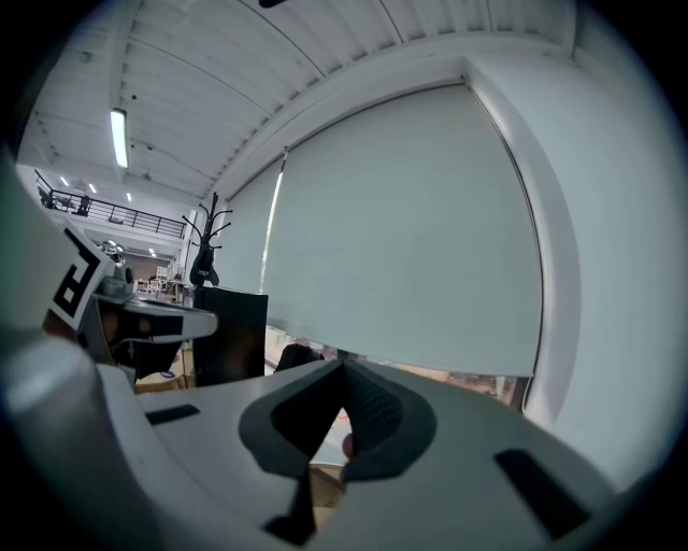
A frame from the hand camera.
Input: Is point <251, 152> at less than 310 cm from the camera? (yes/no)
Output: Yes
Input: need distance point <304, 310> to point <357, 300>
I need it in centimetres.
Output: That's roughly 36.7 cm.
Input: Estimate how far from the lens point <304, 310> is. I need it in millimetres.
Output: Somewhere near 962 mm.
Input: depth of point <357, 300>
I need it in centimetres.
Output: Its depth is about 78.6 cm.
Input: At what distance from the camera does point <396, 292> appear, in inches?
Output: It's roughly 27.3 in from the lens.
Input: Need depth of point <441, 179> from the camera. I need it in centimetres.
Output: 64.9 cm or so.
